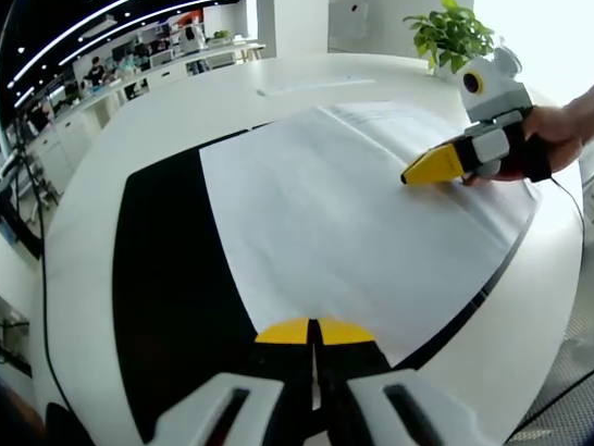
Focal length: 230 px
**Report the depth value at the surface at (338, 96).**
38.4 centimeters

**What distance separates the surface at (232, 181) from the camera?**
21.6 centimeters

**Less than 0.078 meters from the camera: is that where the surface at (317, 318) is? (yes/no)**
no

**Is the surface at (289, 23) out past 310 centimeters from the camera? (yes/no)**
no

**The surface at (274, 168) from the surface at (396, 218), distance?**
12.5 centimeters

